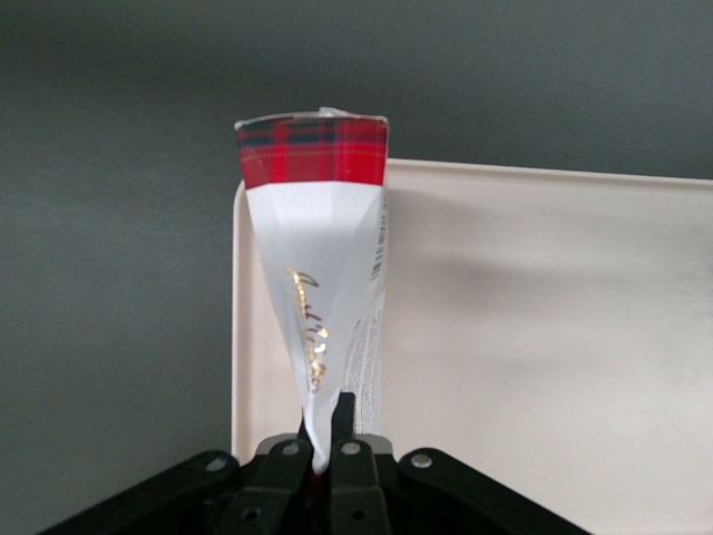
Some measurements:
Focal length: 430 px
distance camera the red cookie box at x=318, y=279
Use cm.
About 12.1 cm
Say the depth of the spot at pixel x=556, y=271. Use cm.
About 28.7 cm
hey which is further back, the spot at pixel x=685, y=35 or the spot at pixel x=374, y=226
The spot at pixel x=685, y=35
Of the spot at pixel x=467, y=146 and the spot at pixel x=335, y=157, which one is farther from the camera?
The spot at pixel x=467, y=146
Tell me the distance from the viewpoint to the spot at pixel x=674, y=175. Use cm.
About 29.0 cm
i need the depth for the spot at pixel x=393, y=204
Use cm.
About 27.2 cm
Measure the straight-line distance from the red cookie box at x=318, y=279 to the spot at pixel x=374, y=226. Use cm.
About 2.3 cm
